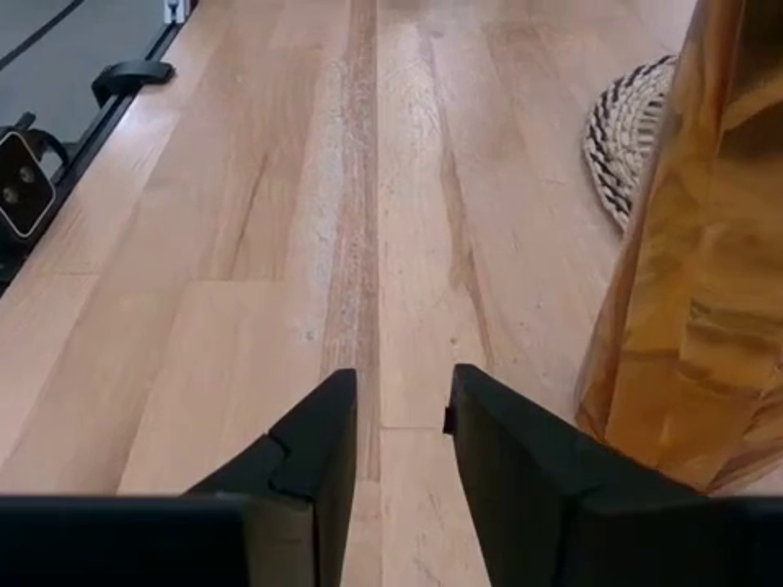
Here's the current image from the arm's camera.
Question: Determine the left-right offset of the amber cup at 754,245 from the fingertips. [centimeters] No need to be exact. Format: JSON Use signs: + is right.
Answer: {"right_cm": 8}

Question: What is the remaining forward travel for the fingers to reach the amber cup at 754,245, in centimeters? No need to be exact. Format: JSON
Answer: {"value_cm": 2}

